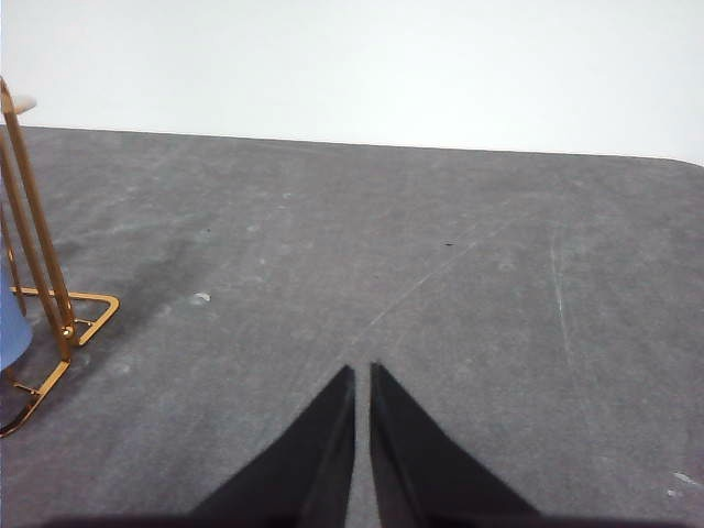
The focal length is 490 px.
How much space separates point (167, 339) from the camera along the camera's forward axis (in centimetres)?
33.4

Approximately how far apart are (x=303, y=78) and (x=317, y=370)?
493mm

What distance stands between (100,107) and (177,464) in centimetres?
63.3

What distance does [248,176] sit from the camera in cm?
58.8

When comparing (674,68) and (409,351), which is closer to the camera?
(409,351)

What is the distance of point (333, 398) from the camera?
0.101 meters

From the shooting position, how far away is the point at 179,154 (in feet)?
2.110

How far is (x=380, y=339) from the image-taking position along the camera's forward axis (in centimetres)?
34.2

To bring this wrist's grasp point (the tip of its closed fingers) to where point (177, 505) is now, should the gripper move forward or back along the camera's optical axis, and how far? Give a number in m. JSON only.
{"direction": "forward", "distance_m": 0.111}

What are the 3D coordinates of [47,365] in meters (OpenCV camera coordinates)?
(-0.193, 0.064, 0.307)

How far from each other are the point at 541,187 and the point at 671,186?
0.166m

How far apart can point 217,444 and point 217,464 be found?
0.013 m

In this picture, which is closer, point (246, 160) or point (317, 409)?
point (317, 409)

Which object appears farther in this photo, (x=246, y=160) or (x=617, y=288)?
(x=246, y=160)

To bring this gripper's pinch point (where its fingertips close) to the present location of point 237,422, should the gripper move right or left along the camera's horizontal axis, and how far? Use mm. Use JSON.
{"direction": "left", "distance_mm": 70}

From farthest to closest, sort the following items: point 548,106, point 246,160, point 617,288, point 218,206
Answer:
point 548,106 → point 246,160 → point 218,206 → point 617,288

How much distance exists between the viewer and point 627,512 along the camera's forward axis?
0.239 m

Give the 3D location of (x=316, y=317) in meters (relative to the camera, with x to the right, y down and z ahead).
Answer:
(-0.033, 0.040, 0.361)

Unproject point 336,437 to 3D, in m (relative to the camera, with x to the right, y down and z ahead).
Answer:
(-0.004, 0.031, 0.087)

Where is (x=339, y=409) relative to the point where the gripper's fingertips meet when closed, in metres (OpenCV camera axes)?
(-0.005, -0.001, -0.026)

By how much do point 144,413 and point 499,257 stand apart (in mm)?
310

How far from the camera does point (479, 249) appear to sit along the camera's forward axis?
0.459 m

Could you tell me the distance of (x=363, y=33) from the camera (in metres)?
0.653

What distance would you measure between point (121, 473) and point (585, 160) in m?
0.666

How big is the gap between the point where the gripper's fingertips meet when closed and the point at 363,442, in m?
0.159

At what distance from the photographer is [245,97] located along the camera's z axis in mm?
700

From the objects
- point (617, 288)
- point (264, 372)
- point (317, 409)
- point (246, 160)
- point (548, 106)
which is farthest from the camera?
point (548, 106)
